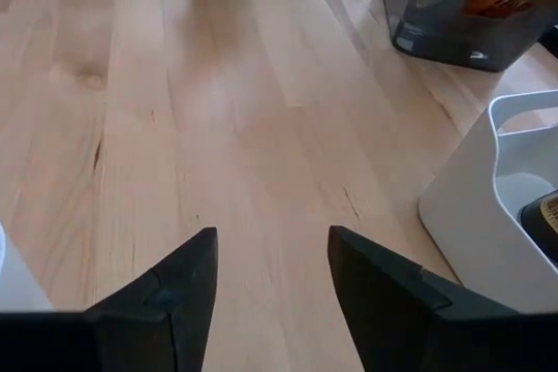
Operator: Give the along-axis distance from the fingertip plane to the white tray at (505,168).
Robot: 13 cm.
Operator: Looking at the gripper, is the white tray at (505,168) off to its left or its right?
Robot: Right.
